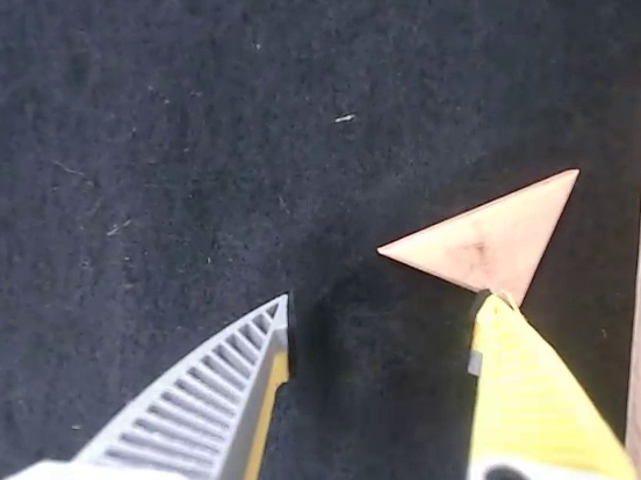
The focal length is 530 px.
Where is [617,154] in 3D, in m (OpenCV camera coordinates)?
(0.069, -0.020, 0.124)

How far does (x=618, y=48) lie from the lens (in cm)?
12.2

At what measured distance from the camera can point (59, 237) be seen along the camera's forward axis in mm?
130

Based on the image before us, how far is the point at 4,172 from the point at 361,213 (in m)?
0.088

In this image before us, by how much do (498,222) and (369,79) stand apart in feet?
0.148

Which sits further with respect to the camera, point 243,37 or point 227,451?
point 243,37

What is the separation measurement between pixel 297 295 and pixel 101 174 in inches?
2.20

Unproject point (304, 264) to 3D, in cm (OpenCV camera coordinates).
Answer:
(-0.4, 0.6, 12.7)

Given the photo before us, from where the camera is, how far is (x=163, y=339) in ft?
0.426

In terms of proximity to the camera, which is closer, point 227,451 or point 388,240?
point 227,451

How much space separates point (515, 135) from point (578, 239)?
2.9 centimetres

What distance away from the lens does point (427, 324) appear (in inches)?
5.03

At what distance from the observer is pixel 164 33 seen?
126 millimetres

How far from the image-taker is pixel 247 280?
12.8 cm

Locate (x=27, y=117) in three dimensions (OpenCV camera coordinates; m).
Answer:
(-0.071, -0.030, 0.128)

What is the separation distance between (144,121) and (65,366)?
2.50 inches

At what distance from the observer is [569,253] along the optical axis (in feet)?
0.412

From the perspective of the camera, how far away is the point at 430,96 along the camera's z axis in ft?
0.407

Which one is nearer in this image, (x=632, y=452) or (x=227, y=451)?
(x=227, y=451)

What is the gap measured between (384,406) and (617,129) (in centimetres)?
8.5

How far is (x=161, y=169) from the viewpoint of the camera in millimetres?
128
